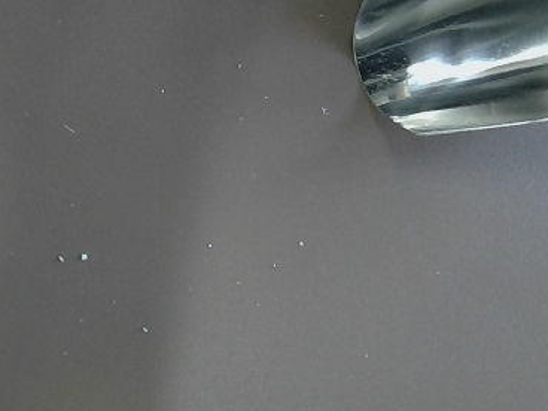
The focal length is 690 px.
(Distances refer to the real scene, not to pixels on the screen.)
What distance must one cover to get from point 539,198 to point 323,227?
0.10 metres

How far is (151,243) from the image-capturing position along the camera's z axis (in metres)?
0.33

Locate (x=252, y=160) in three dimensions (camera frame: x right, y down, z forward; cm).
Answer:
(-1.0, -2.2, 32.5)

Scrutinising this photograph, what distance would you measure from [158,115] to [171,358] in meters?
0.12

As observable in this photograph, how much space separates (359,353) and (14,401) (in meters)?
0.17

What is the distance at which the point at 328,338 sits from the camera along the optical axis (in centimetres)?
33.6

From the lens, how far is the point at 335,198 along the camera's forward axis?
1.076 feet

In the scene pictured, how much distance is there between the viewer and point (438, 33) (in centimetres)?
29.9

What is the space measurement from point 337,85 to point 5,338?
0.20 m

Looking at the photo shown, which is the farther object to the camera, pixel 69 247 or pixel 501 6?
pixel 69 247

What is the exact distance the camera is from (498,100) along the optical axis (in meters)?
0.30

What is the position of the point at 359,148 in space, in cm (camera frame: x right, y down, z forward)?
(4.0, -2.7, 32.5)

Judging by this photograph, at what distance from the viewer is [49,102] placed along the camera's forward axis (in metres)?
0.32

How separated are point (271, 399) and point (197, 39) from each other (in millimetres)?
176

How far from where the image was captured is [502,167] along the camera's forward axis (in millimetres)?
328

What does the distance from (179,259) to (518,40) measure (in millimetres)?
182

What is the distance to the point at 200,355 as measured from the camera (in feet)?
1.10

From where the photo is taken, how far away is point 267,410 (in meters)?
0.34

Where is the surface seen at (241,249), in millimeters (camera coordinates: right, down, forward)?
(-15, 21, 330)

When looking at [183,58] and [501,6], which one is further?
[183,58]
